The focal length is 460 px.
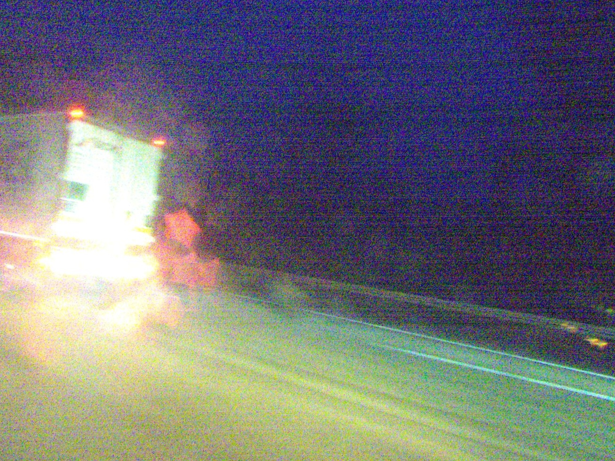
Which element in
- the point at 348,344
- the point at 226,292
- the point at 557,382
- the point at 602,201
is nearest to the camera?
the point at 557,382

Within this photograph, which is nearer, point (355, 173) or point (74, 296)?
point (74, 296)

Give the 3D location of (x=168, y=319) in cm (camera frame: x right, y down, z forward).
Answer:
(-271, 167, 920)

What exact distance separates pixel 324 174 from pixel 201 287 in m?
13.4

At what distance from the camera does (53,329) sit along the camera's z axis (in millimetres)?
7048

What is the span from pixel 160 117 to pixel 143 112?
1.85ft

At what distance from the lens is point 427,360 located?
829 centimetres

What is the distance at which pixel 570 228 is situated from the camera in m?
19.7

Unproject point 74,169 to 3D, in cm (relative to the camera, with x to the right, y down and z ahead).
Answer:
(-503, -126, 1058)

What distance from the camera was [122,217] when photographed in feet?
36.8

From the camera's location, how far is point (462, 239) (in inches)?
1058

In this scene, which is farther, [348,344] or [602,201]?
[602,201]

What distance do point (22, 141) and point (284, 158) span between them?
2197 centimetres

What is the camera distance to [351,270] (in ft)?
84.1

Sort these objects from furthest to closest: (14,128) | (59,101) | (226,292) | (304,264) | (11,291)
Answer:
1. (304,264)
2. (226,292)
3. (14,128)
4. (59,101)
5. (11,291)

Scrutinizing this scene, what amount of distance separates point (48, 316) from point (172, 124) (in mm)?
5887

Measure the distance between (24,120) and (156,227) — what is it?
161 inches

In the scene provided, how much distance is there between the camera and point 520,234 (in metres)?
23.8

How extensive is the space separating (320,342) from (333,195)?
20528 mm

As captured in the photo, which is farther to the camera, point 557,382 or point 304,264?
point 304,264

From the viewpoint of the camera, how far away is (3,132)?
1279 cm

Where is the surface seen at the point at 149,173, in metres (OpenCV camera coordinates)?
(-3.83, -1.33, 11.78)

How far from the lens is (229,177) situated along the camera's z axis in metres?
36.5
